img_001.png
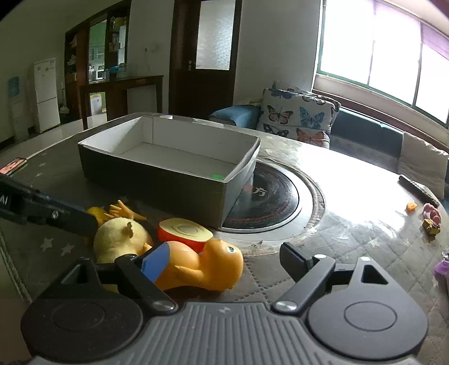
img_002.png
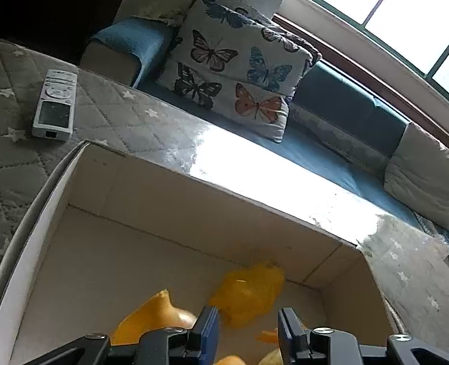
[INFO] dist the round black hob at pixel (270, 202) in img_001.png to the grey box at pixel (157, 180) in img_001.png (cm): 16.7
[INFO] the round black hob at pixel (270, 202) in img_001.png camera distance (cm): 31.1
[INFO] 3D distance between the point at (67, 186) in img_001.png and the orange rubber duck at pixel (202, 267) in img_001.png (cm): 35.0
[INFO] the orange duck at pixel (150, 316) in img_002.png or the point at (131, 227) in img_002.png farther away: point at (131, 227) in img_002.png
